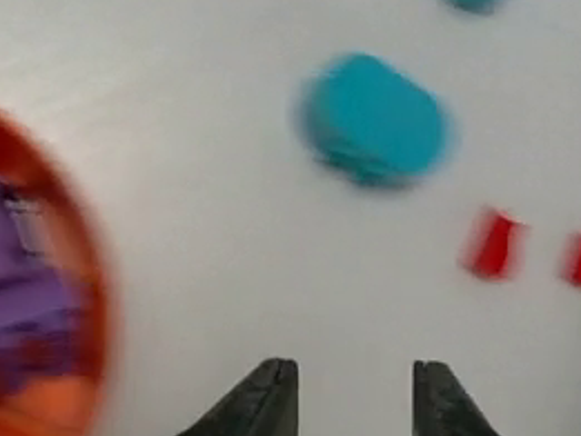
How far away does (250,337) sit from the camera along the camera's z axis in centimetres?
36.7

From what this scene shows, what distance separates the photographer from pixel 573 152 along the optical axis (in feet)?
1.400

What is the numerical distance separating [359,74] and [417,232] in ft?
0.259

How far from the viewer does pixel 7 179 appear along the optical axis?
10.56 inches

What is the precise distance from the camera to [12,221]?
0.864ft

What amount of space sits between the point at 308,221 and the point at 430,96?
0.075 m

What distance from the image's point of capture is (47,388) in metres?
0.268

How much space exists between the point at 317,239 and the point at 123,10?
12.3 centimetres

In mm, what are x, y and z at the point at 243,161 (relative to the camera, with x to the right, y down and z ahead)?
(-19, -23, 376)

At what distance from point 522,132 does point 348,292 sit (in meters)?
0.120

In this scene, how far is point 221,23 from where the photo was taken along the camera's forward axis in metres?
0.381

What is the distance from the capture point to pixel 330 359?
376 millimetres

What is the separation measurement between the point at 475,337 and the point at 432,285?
0.105 ft

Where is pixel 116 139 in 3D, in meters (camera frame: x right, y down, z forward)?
(-0.068, -0.031, 0.362)

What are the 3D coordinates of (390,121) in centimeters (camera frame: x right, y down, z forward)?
(4.2, -4.0, 36.4)

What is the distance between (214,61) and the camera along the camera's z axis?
0.378 meters

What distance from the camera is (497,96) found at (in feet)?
1.372
